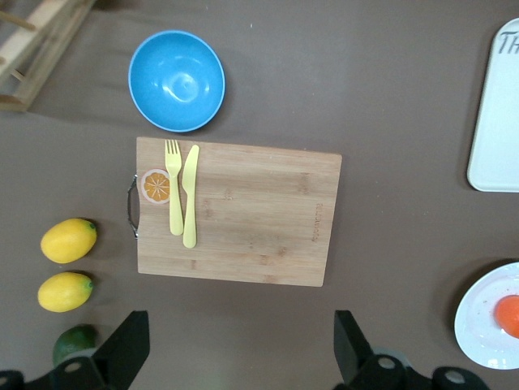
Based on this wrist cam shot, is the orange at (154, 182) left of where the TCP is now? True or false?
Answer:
true
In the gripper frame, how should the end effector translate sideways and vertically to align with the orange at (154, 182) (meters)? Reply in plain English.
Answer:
The alignment correction needed for the orange at (154, 182) in the gripper frame is 0.165 meters to the left and 0.058 meters up.
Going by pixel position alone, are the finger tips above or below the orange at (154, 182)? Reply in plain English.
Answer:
The finger tips appear below the orange at (154, 182) in the camera image.
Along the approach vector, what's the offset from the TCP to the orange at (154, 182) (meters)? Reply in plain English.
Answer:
The forward offset of the orange at (154, 182) from the gripper's fingertips along the gripper's axis is 0.352 meters.
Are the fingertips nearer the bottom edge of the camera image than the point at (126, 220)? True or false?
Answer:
True.
